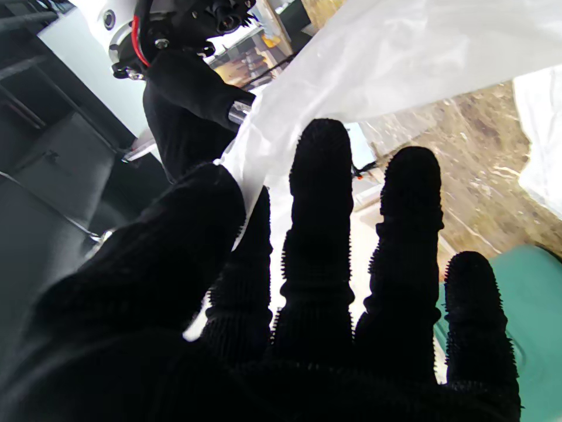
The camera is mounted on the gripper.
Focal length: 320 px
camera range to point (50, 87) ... 3.43 m
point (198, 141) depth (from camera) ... 0.21 m
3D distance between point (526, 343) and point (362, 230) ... 0.80 m
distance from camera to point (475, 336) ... 0.12 m
